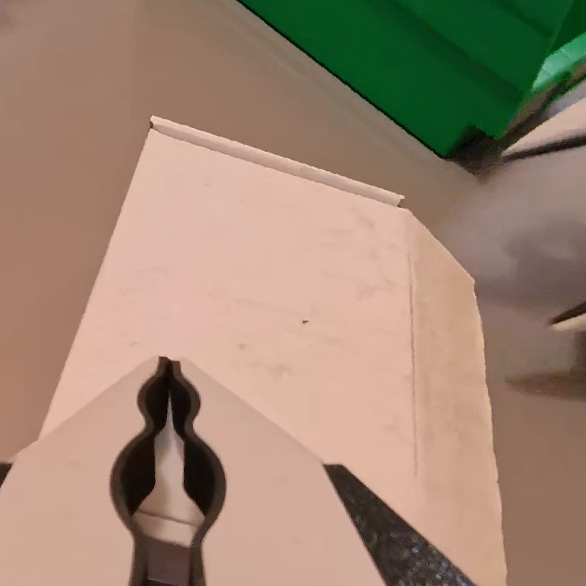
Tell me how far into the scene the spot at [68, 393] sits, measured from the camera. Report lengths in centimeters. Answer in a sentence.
The distance from the camera to the spot at [68, 393] is 13 centimetres.
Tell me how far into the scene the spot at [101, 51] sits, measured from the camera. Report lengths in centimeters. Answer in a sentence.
The distance from the camera to the spot at [101, 51] is 33 centimetres.
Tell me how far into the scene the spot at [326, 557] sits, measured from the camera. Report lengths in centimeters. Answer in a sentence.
The distance from the camera to the spot at [326, 557] is 8 centimetres.
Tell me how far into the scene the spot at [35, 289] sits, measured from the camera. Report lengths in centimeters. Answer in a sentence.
The distance from the camera to the spot at [35, 289] is 21 centimetres.
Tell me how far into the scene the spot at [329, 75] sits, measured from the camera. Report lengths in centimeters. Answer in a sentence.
The distance from the camera to the spot at [329, 75] is 40 centimetres.
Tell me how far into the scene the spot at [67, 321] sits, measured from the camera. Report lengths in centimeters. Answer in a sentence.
The distance from the camera to the spot at [67, 321] is 21 centimetres.
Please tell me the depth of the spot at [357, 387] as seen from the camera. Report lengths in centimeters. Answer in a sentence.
In camera coordinates, the spot at [357, 387] has a depth of 17 centimetres.
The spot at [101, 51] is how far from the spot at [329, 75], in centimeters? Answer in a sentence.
The spot at [329, 75] and the spot at [101, 51] sit about 15 centimetres from each other.
